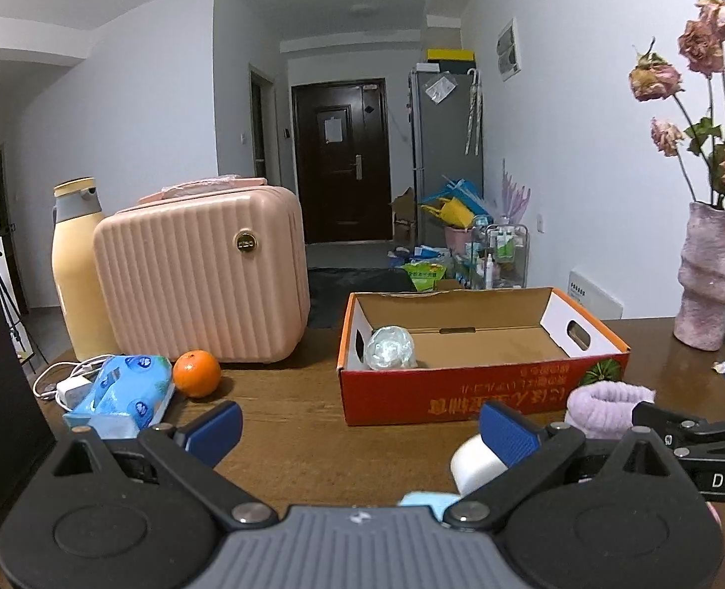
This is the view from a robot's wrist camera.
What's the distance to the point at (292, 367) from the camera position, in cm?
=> 49.9 cm
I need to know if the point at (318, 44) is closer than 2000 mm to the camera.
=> No
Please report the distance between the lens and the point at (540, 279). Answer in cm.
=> 177.4 cm
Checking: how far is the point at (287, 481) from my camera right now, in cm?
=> 30.4 cm
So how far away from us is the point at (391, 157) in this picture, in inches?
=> 177.3 in
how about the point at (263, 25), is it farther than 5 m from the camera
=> No
